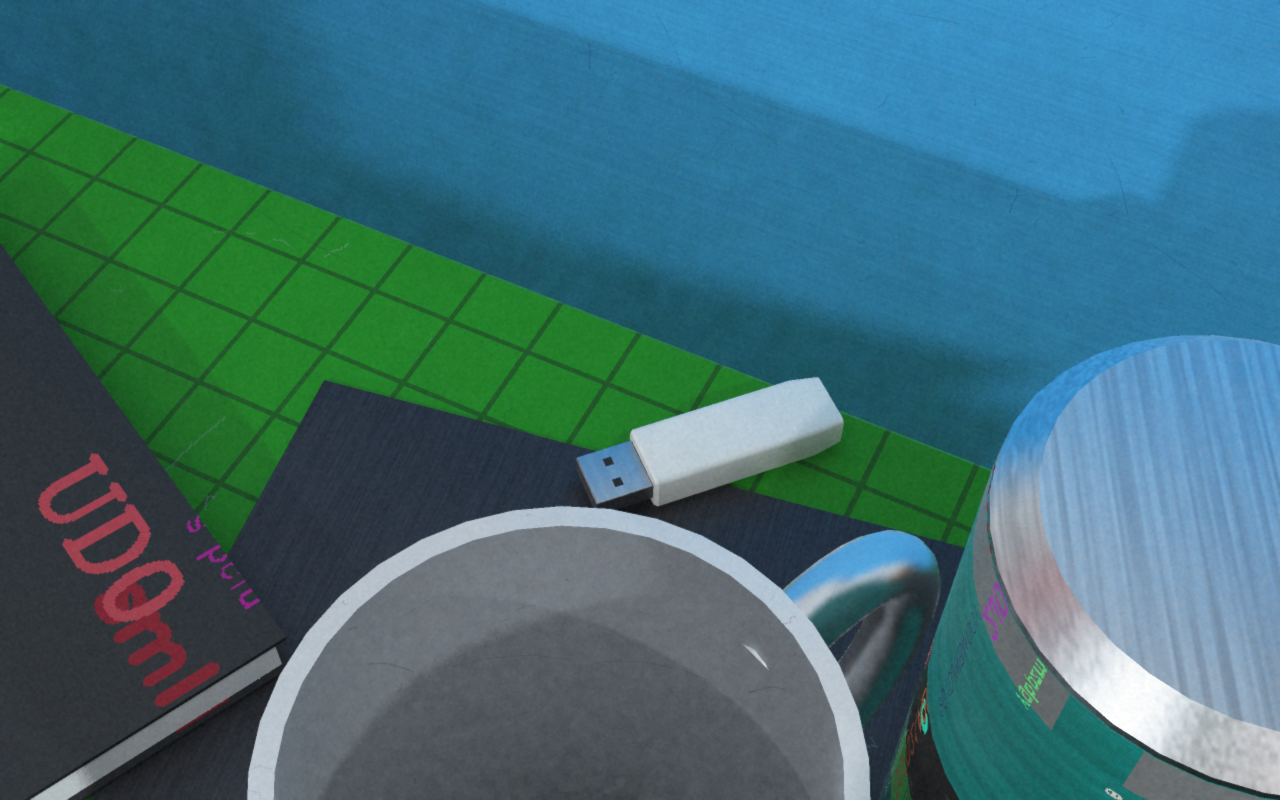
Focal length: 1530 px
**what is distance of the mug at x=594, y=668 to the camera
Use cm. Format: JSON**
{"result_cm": 23.0}

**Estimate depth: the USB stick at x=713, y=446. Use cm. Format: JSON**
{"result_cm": 30.5}

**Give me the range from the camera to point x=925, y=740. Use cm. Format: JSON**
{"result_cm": 18.2}

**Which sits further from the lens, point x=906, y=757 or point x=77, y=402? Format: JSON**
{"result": "point x=77, y=402"}

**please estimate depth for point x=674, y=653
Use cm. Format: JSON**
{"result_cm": 21.9}

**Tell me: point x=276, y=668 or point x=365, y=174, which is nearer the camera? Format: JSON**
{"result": "point x=276, y=668"}

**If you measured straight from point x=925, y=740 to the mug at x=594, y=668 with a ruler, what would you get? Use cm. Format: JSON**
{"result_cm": 6.3}

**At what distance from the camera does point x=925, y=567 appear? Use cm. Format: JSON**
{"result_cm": 21.8}

